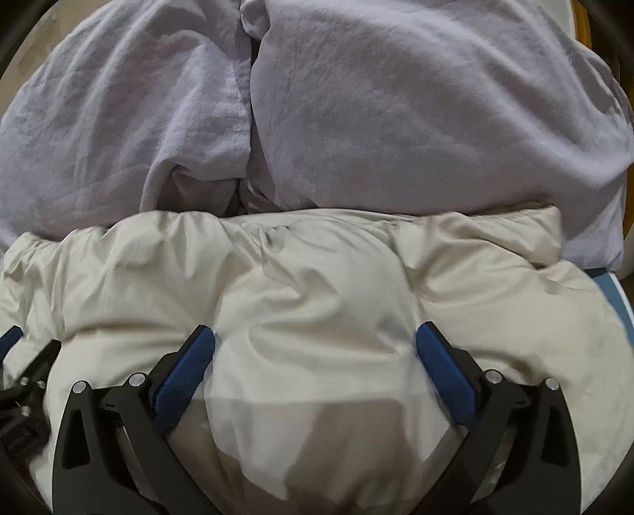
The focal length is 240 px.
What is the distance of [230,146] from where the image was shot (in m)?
0.144

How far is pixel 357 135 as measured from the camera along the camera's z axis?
11.7 cm

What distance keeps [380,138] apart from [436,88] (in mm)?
43

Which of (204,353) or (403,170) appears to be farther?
(403,170)

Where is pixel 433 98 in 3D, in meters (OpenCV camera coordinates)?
(0.058, -0.079, 0.092)

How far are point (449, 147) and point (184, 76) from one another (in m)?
0.179

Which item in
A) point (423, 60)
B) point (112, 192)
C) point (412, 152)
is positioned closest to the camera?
point (423, 60)

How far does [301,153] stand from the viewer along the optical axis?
0.440 feet

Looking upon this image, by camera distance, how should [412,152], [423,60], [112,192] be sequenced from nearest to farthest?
1. [423,60]
2. [412,152]
3. [112,192]

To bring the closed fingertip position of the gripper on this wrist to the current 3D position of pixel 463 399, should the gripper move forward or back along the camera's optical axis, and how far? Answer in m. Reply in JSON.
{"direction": "back", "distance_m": 0.069}

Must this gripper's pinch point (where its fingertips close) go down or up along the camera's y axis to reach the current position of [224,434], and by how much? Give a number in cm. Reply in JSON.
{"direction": "down", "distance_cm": 3.5}

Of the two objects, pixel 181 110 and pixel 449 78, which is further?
pixel 181 110

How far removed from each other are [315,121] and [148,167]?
0.133 meters

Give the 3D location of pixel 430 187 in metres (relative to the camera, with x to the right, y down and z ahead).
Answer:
(0.068, -0.041, 0.130)

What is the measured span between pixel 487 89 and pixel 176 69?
0.199m

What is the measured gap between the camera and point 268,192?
0.171 meters

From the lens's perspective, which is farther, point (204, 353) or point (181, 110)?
point (181, 110)

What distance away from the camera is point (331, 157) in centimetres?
13.1

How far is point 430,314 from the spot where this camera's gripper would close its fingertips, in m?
0.061

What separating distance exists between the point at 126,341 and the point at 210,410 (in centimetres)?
5.4

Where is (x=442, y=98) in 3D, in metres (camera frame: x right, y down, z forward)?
(0.063, -0.079, 0.090)

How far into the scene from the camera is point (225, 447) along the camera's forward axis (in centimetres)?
7.1

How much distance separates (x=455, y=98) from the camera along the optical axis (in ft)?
0.290

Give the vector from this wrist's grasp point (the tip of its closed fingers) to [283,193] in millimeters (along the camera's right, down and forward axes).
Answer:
(-24, -81, 36)

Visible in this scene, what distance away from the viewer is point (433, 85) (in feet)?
0.287

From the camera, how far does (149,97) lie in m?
0.120

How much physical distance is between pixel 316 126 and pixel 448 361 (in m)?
0.128
